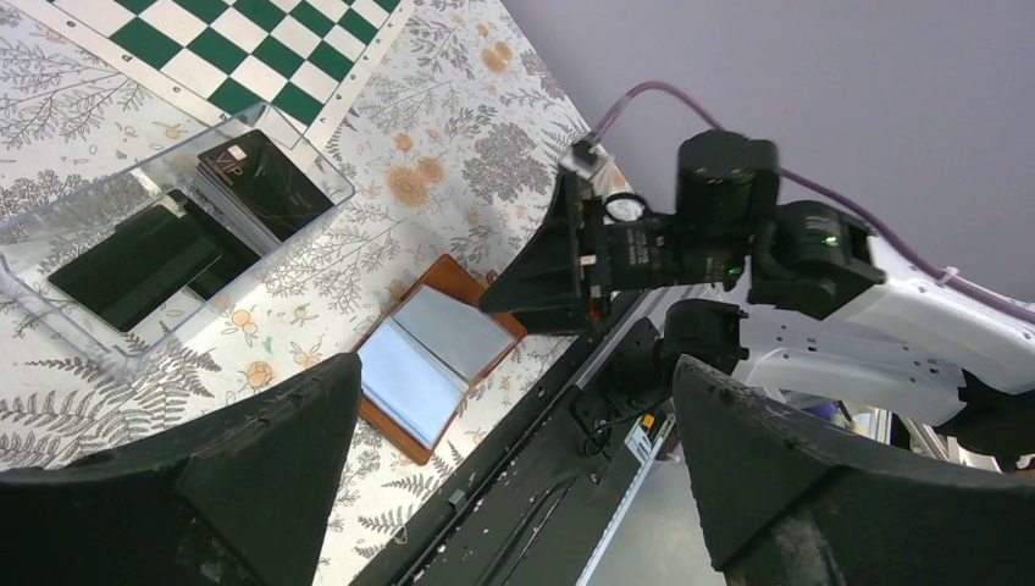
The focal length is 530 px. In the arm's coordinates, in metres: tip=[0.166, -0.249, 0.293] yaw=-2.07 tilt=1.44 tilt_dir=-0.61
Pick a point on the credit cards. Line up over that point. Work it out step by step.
Credit cards: pixel (263, 183)
Going straight down, the gripper lands at: (258, 498)
Offset right in the image ≈ -0.058 m
Offset up in the image ≈ 0.210 m
Image right, in the arm's axes = (cos(yaw), sin(yaw)) = (cos(-2.07), sin(-2.07)) = (-0.479, -0.878)
Image up, in the arm's axes = (-sin(yaw), cos(yaw)) = (0.878, -0.479)
Move = offset right · image right + offset up · image up = -0.058 · (-0.479, -0.878) + 0.210 · (0.878, -0.479) = (0.212, -0.050) m
New position = tip + move = (0.166, -0.249) + (0.212, -0.050) = (0.378, -0.299) m
Length of the move = √(0.212² + (-0.050)²) = 0.218 m
Lined up already (within 0.02 m)? 0.218 ≥ 0.02, so no
